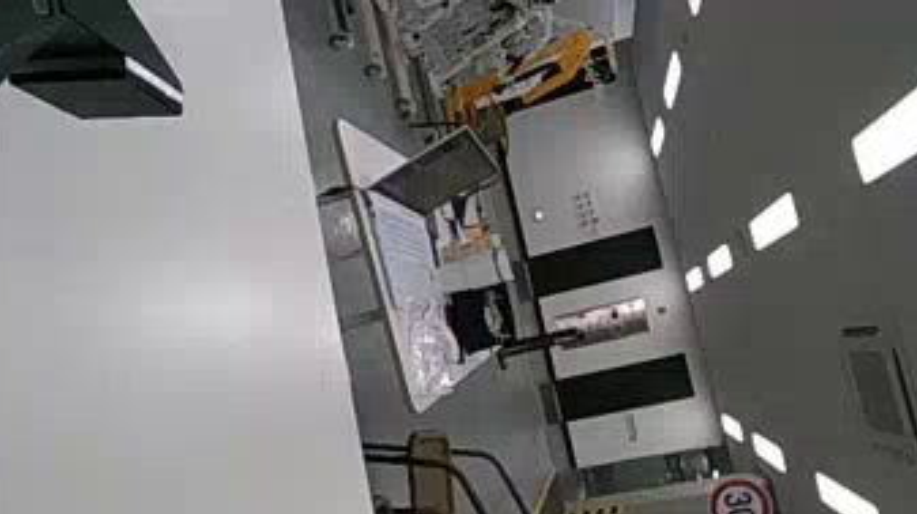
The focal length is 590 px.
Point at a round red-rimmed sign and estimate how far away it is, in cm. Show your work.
Location: (741, 504)
Endpoints: (711, 508), (771, 508)
Apparent span = 771 - 711 = 60 px
Actual span: about 42.5 cm
Depth = focal length * actual span / apparent span = 590 * 42.5 / 60 = 417.9 cm
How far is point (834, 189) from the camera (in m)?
3.738
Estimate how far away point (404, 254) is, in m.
1.287
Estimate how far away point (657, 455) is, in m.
9.717
